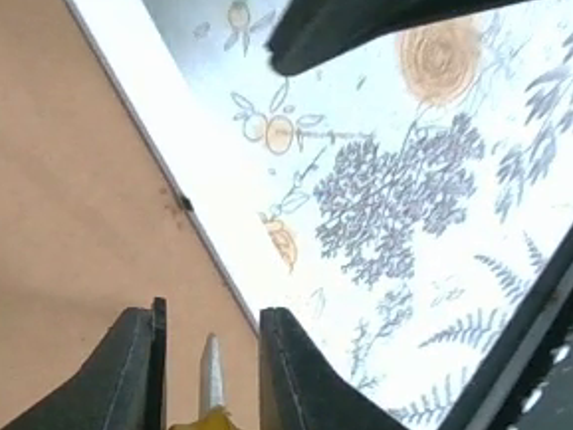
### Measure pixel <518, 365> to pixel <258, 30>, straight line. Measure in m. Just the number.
0.191

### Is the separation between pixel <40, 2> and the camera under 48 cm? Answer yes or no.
yes

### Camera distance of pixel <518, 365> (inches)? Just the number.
14.8

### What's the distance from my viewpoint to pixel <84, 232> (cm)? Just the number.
23.7

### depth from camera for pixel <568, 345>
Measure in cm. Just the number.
39.1

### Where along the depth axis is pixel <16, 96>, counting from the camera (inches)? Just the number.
8.7

